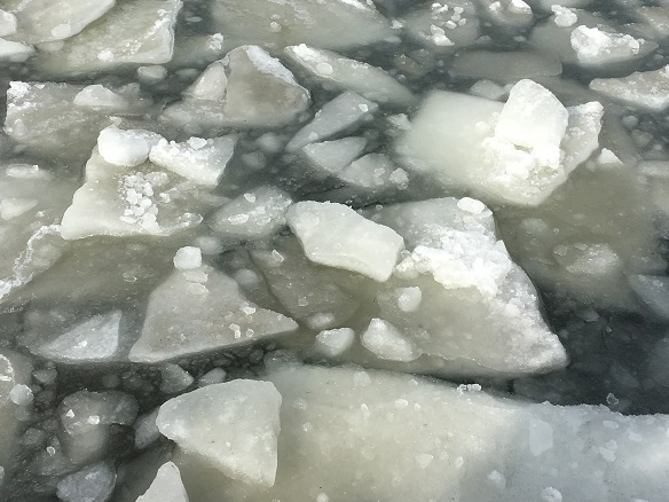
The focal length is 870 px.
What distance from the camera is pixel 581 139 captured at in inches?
97.8

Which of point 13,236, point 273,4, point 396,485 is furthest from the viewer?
point 273,4

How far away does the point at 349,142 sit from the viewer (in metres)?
2.49

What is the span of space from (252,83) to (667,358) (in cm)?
147

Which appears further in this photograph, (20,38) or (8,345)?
(20,38)

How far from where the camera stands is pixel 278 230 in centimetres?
220

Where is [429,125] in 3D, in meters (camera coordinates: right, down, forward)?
(0.28, -0.37, 2.57)

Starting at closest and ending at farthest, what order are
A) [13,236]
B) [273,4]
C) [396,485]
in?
[396,485], [13,236], [273,4]

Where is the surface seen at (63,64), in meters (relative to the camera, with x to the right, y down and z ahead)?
(-0.88, -0.61, 2.83)

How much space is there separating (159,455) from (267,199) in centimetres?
79

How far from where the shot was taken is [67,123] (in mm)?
2545

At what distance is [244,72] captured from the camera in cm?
273

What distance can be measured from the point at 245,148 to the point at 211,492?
1116 mm

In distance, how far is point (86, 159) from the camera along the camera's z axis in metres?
2.41

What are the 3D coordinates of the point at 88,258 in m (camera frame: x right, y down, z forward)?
(-0.59, 0.02, 2.12)

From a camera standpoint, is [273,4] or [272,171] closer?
[272,171]

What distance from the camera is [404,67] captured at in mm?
2863

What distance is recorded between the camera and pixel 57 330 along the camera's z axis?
194 centimetres

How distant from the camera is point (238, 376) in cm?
185

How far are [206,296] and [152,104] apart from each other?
879 mm

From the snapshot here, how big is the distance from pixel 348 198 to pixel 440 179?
0.26m

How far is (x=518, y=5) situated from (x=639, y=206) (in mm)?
1224

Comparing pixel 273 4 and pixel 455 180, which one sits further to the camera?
pixel 273 4
